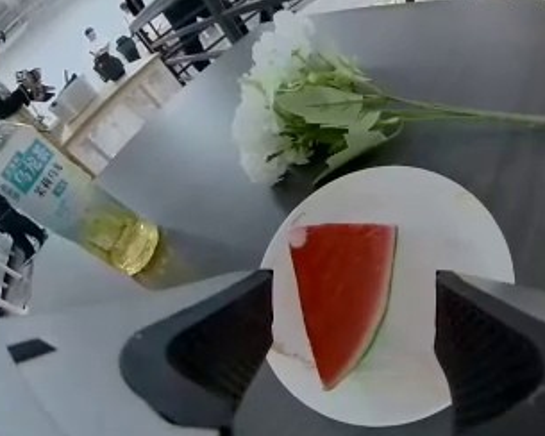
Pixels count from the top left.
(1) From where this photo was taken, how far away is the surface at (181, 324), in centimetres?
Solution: 6.4 centimetres.
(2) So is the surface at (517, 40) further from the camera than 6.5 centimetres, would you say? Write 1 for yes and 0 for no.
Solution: 1
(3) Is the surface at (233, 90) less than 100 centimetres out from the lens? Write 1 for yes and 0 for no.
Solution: 1
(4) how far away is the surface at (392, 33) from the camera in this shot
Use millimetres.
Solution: 275 millimetres.
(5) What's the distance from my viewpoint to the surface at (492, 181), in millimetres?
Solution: 131 millimetres.
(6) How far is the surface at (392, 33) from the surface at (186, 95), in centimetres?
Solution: 43.8 centimetres.
